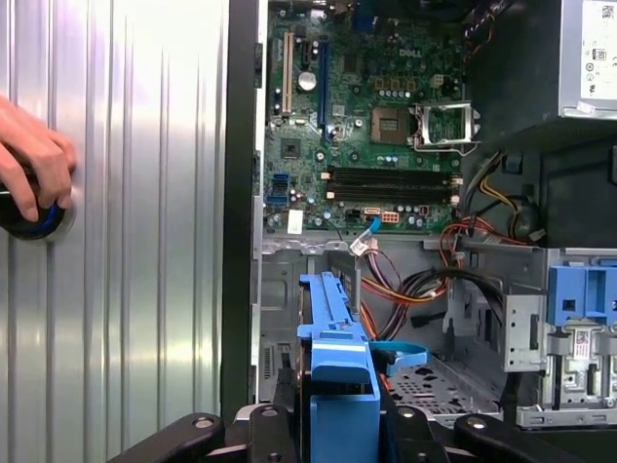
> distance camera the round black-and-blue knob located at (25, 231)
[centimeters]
approx. 38.1cm
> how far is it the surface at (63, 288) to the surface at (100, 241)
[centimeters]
approx. 6.5cm
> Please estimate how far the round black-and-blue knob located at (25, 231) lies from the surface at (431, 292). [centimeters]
approx. 41.5cm
